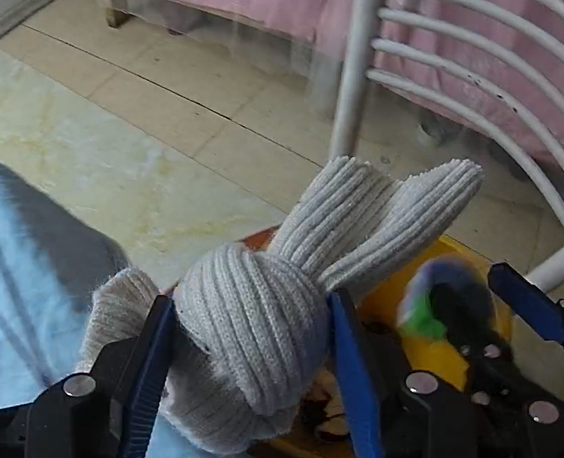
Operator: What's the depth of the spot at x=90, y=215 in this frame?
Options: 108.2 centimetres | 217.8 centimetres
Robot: 108.2 centimetres
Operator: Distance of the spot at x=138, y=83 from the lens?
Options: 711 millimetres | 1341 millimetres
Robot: 1341 millimetres
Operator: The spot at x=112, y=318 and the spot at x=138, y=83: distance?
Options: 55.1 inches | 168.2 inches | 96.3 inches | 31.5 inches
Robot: 55.1 inches
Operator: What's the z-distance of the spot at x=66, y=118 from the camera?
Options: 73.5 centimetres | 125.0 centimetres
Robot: 125.0 centimetres
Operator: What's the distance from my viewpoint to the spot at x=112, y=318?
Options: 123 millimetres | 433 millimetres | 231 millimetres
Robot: 123 millimetres
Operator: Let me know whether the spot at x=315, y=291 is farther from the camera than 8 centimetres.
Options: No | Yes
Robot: Yes
